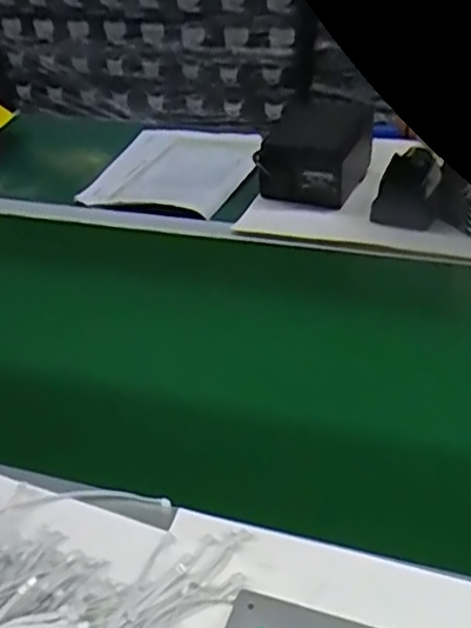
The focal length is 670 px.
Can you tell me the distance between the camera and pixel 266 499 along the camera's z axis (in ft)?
3.072

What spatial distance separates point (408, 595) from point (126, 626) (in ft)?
0.570

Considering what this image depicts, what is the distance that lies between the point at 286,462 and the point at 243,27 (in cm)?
150.7

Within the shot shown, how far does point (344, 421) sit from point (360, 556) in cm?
47.0

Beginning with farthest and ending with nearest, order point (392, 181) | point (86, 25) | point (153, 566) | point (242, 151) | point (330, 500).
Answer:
point (86, 25) → point (242, 151) → point (330, 500) → point (392, 181) → point (153, 566)

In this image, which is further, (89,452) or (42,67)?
(42,67)

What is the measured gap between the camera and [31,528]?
469mm

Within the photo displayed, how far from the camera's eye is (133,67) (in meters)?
2.225

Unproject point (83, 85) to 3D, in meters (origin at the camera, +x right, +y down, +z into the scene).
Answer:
(-0.529, -0.795, 2.365)

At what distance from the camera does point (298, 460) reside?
922 millimetres

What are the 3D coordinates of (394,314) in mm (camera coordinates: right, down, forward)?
(204, 1, 866)

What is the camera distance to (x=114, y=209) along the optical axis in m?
0.884

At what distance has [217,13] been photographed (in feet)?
6.615

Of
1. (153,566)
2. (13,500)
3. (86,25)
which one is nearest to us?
(153,566)

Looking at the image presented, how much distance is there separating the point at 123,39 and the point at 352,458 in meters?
1.689

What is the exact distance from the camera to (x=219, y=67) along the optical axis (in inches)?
82.79

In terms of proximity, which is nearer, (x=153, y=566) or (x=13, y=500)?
(x=153, y=566)

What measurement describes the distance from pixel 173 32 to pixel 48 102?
0.571 m

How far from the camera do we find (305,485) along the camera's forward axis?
0.929 meters

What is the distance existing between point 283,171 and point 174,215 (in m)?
0.151

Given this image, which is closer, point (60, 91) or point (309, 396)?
point (309, 396)

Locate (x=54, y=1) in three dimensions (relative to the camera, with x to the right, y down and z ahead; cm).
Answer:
(-56.0, -96.2, 210.8)

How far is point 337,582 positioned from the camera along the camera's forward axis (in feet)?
1.383
